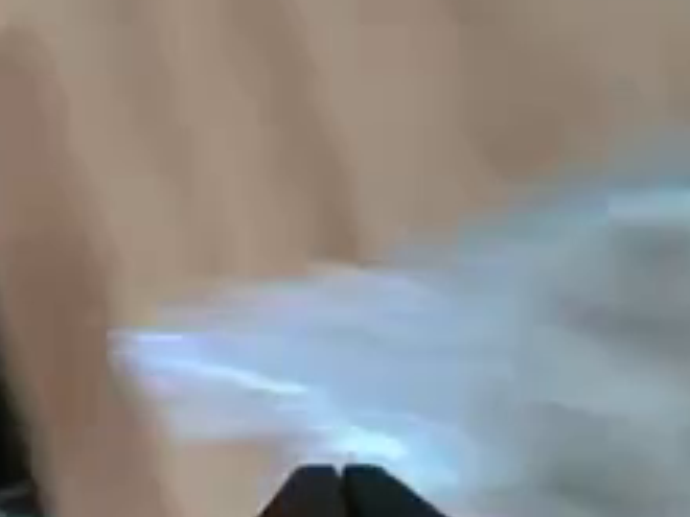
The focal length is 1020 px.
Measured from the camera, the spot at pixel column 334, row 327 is 298mm away.
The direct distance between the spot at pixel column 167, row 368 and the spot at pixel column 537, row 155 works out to 132mm.
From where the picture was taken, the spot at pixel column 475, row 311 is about 282mm away.
